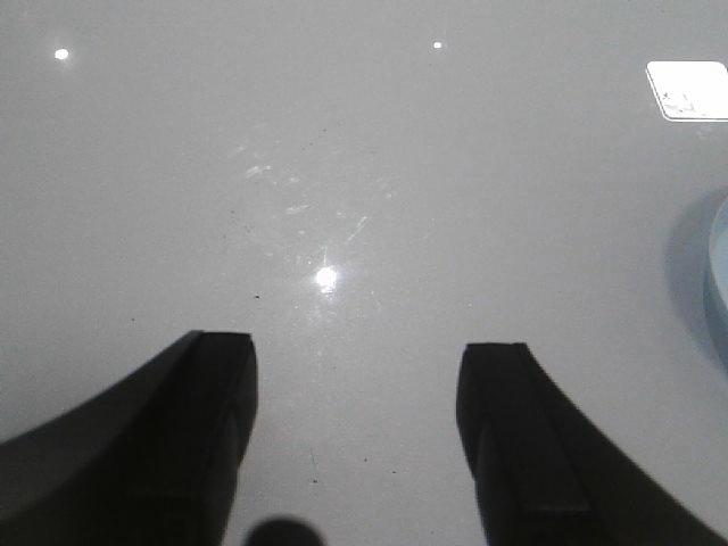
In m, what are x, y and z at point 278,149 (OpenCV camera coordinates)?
(-0.064, -0.072, 0.409)

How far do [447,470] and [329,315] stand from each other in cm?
10.8

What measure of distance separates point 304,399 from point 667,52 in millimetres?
410

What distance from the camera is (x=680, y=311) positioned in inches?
13.21

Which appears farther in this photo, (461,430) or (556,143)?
(556,143)

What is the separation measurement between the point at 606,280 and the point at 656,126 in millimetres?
150

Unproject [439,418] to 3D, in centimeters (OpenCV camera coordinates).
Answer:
(4.0, 9.1, 30.0)

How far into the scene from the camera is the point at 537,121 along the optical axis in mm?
425

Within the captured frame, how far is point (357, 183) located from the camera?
1.282 feet

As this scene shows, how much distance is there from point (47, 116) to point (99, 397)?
0.416 metres

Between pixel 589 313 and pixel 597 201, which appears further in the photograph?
pixel 597 201

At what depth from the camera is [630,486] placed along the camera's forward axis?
74mm

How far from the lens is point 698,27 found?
48.8 cm

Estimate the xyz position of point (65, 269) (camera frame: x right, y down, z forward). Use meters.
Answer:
(-0.187, 0.013, 0.352)

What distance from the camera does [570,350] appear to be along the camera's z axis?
1.055 feet

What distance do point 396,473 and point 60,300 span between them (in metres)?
0.223

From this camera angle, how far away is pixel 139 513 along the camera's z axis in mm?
74

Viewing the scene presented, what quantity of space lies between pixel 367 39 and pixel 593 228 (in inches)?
9.78

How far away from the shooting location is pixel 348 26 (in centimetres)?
49.1

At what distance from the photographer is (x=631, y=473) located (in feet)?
0.251

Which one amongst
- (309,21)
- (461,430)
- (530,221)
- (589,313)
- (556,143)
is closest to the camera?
(461,430)

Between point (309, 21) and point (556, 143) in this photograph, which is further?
point (309, 21)

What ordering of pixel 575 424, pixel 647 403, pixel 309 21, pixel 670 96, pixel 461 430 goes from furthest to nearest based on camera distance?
1. pixel 309 21
2. pixel 670 96
3. pixel 647 403
4. pixel 461 430
5. pixel 575 424
